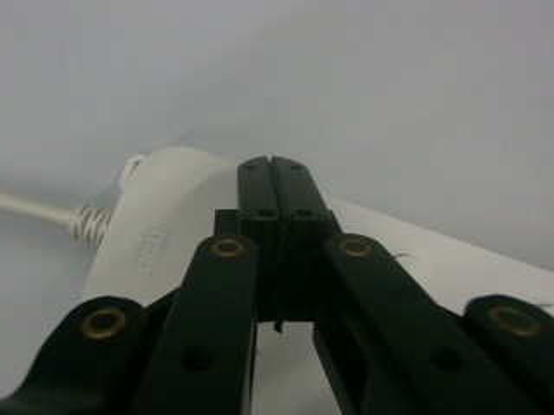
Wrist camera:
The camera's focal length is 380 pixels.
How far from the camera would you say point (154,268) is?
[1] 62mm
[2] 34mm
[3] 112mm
[3]
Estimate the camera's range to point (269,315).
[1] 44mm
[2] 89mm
[2]
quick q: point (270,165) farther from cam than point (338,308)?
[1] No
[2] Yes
[2]
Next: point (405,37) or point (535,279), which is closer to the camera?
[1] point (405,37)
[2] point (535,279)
[2]
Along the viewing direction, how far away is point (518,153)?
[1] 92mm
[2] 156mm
[2]
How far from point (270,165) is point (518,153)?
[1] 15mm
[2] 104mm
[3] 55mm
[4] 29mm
[2]
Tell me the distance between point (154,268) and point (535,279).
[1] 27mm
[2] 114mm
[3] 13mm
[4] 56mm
[2]
